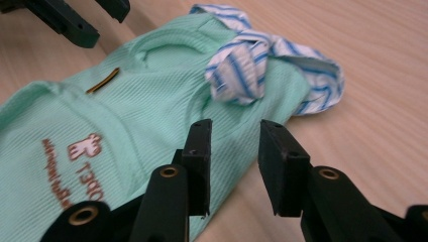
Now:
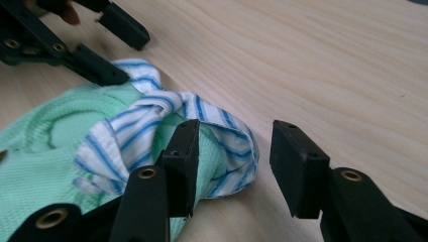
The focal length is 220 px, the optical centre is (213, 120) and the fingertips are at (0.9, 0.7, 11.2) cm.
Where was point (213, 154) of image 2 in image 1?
[301, 85]
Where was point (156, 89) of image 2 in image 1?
[249, 28]
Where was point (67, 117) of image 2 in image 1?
[159, 49]
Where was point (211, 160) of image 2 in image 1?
[298, 92]
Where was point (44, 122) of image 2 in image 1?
[141, 51]
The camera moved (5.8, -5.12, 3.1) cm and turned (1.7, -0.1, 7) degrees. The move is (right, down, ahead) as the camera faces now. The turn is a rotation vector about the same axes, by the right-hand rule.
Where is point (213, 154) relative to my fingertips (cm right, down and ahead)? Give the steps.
In image 1: (301, 85)
Lens distortion: small
With the camera's turn undone = (301, 85) rotated by (-1.7, 0.1, -7) degrees = (297, 81)
Disparity in x = 297 - 213 = 84 px
Pixels from centre = 297 - 213 = 84 px
Depth = (focal length * move right - pixels from centre * move ahead) / disparity = (220 * 5.8 - 84 * 3.1) / 84 = (1276 - 260.4) / 84 = 1015.6 / 84 = 12.1 cm
Right of the camera = (x - centre x) * depth / focal length = (213 - 213) * 12.1 / 220 = 0.0 cm
Down from the camera = (y - centre y) * depth / focal length = (154 - 120) * 12.1 / 220 = 1.9 cm
From the fingertips = (right, down, depth) - fingertips = (0.0, 1.9, 12.1) - (0.9, 0.7, 11.2) = (-0.9, 1.2, 0.9) cm
Between the fingers? maybe
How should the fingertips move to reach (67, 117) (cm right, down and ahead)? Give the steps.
In image 1: (159, 49)
Lens distortion: small
With the camera's turn undone = (159, 49) rotated by (-1.7, 0.1, -7) degrees = (152, 63)
Disparity in x = 152 - 67 = 85 px
Pixels from centre = 152 - 213 = -61 px
Depth = (focal length * move right - pixels from centre * move ahead) / disparity = (220 * 5.8 - (-61) * 3.1) / 85 = (1276 - (-189.1)) / 85 = 1465.1 / 85 = 17.2 cm
Right of the camera = (x - centre x) * depth / focal length = (67 - 213) * 17.2 / 220 = -11.4 cm
Down from the camera = (y - centre y) * depth / focal length = (117 - 120) * 17.2 / 220 = -0.2 cm
From the fingertips = (right, down, depth) - fingertips = (-11.4, -0.2, 17.2) - (0.9, 0.7, 11.2) = (-12.3, -0.9, 6.0) cm
Between the fingers? no
